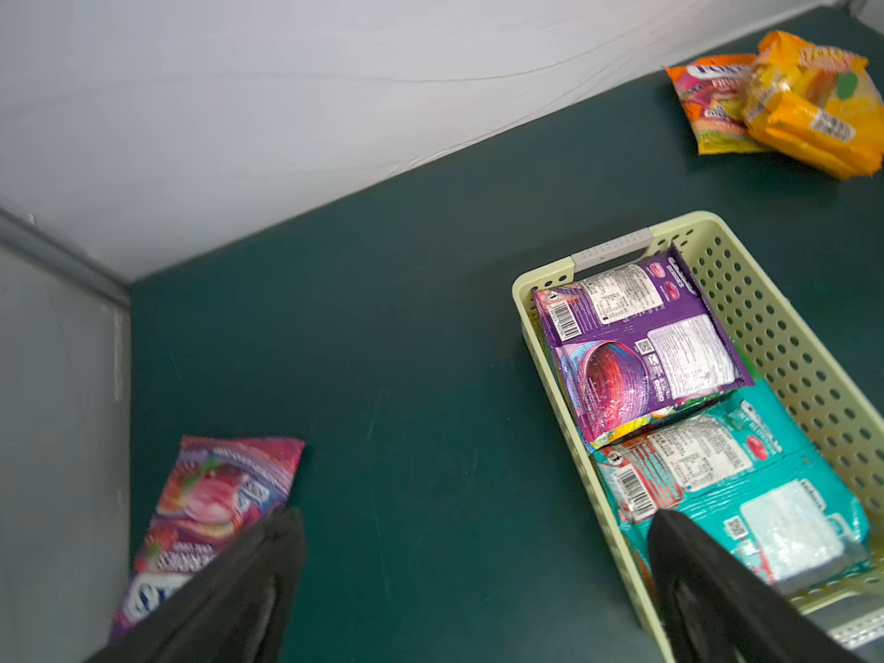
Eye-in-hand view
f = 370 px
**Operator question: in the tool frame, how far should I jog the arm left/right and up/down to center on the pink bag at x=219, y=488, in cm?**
left: 23.8 cm, then down: 19.9 cm

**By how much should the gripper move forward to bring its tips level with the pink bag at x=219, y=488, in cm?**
18.1 cm

